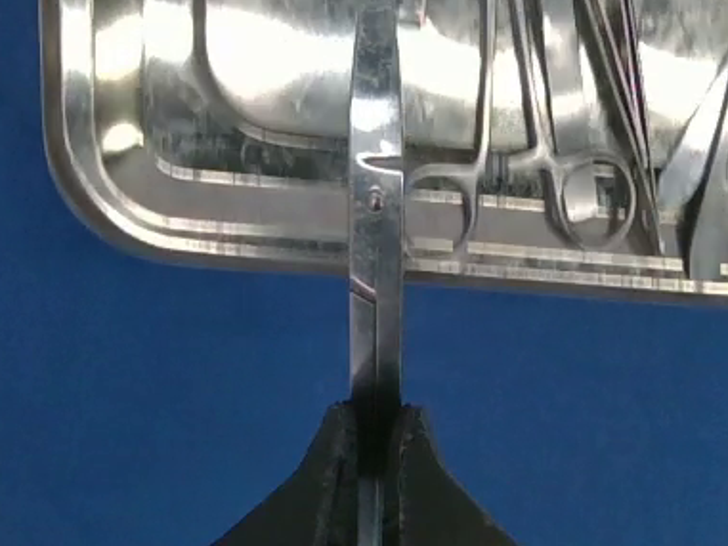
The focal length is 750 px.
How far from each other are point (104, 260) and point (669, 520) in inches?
7.89

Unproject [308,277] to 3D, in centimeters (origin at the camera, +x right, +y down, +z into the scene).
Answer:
(-1.6, 0.2, 22.4)

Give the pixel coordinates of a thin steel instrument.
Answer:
[373, 115]

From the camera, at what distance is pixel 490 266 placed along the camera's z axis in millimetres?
221

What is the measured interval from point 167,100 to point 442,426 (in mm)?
127

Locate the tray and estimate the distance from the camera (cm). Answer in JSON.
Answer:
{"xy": [92, 58], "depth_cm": 21.0}

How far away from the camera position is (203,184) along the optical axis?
0.219m

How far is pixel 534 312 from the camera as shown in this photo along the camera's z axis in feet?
0.741

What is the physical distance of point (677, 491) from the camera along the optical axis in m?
0.240

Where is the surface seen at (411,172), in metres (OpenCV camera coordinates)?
(0.014, -0.029, 0.216)

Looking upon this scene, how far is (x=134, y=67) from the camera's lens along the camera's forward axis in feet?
0.693

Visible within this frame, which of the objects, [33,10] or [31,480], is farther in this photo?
[31,480]

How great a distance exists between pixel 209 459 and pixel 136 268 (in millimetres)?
65

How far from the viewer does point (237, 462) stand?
0.787 feet

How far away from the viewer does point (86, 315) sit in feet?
0.752

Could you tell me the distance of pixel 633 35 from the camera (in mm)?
204

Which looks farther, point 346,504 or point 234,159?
point 234,159

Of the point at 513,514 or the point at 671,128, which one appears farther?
the point at 513,514

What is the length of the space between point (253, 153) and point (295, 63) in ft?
0.091
